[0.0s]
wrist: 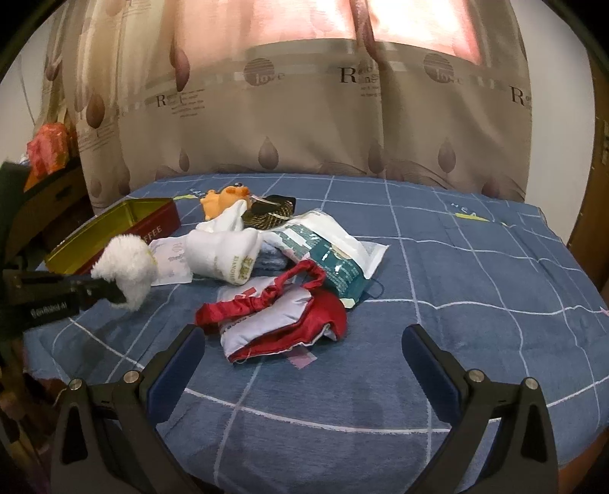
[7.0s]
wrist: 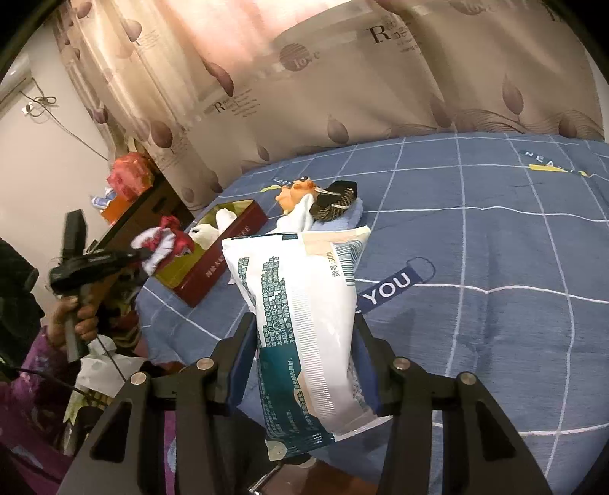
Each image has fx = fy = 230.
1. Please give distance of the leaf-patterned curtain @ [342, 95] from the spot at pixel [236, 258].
20.2 inches.
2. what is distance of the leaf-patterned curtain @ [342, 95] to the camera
17.6 inches.
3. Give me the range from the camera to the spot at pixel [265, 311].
4.2 inches.
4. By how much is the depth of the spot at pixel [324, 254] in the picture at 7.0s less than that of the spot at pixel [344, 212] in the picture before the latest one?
10.7 inches.
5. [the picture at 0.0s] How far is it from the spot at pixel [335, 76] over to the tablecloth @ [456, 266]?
18.4 inches.
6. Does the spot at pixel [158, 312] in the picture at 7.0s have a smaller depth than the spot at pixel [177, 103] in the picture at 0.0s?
Yes.
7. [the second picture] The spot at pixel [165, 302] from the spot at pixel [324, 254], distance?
17.6 inches.
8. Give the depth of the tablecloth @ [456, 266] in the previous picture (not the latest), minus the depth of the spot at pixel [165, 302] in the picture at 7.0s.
-7.0 inches.
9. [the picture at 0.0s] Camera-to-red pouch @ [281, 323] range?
6.2 inches.
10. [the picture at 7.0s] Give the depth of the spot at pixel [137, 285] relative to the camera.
41.8 inches.
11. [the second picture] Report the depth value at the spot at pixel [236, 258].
5.1 inches.
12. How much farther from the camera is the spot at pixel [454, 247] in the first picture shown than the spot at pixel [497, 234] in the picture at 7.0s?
3.6 inches.
